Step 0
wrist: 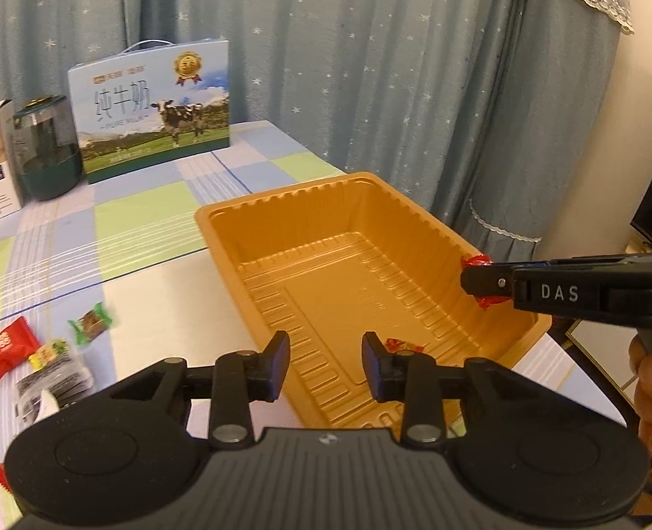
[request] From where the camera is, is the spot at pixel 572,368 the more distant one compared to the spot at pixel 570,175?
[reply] no
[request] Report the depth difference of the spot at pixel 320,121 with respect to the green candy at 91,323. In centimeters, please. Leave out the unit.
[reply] 63.0
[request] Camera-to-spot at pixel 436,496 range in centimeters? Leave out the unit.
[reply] 4.4
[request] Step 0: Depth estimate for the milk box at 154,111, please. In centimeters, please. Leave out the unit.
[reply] 45.2
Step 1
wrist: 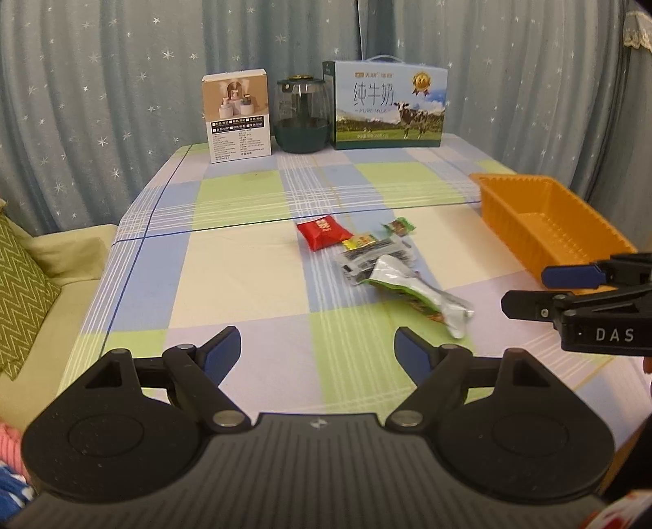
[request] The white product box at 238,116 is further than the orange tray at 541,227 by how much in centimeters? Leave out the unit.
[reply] 14.4
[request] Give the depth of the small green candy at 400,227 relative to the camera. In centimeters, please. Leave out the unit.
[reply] 39.5
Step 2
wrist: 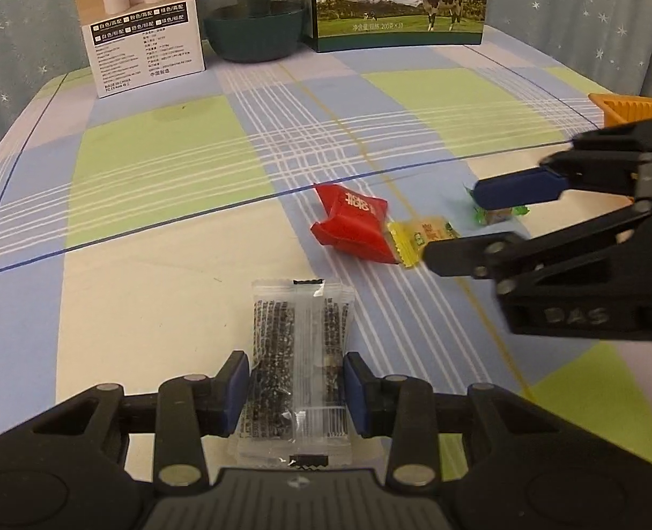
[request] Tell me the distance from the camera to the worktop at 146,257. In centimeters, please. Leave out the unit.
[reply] 22.3
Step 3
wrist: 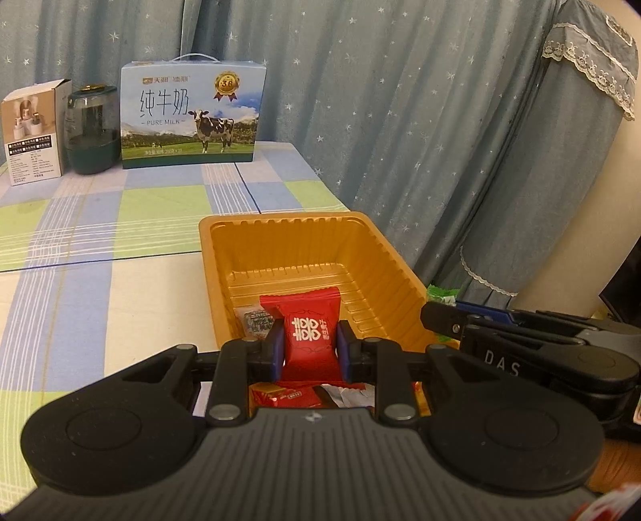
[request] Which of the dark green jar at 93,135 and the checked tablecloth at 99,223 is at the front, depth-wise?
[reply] checked tablecloth
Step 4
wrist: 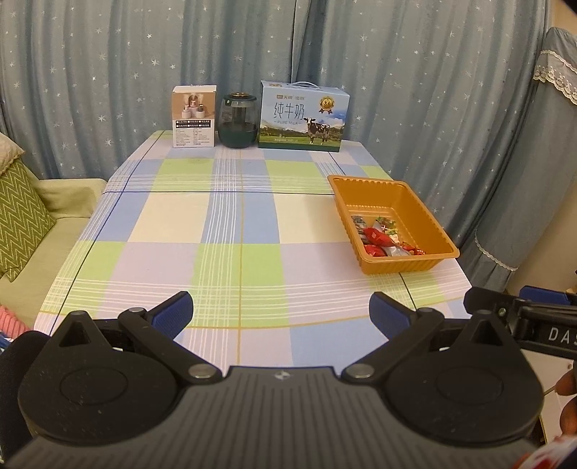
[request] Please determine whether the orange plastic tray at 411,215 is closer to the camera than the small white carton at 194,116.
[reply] yes
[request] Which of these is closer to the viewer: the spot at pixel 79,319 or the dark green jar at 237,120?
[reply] spot at pixel 79,319
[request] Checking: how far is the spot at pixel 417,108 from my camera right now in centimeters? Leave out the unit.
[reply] 102.9
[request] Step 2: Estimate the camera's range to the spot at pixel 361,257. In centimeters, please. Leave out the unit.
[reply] 22.7
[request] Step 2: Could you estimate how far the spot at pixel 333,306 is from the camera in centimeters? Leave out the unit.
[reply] 16.9
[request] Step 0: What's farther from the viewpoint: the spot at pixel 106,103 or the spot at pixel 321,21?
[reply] spot at pixel 321,21
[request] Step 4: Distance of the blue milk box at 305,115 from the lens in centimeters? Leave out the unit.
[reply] 79.2
